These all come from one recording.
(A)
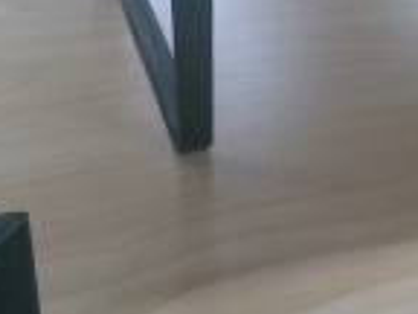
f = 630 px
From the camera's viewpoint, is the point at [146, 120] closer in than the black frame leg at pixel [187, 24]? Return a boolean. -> false
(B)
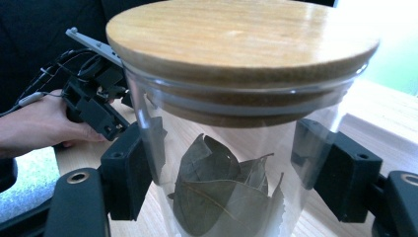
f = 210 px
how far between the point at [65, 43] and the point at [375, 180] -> ~1.152 m
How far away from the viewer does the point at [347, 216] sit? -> ~0.074 m
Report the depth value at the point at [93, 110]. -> ~0.259 m
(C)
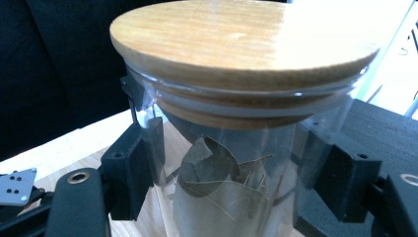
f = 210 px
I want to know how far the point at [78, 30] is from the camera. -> ~0.978 m
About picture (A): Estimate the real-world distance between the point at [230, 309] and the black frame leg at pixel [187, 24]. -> ~0.086 m
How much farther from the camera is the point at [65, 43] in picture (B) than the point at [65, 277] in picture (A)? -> 0.740 m
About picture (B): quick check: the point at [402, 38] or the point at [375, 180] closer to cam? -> the point at [375, 180]
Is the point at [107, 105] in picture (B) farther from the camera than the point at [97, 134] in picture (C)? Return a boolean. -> false
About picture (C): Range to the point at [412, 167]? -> ~0.177 m
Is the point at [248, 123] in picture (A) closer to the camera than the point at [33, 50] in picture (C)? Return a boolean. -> true
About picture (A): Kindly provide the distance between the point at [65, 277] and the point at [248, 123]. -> ~0.094 m
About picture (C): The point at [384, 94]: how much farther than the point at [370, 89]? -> ~0.369 m
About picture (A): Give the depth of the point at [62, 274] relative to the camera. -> ~0.193 m
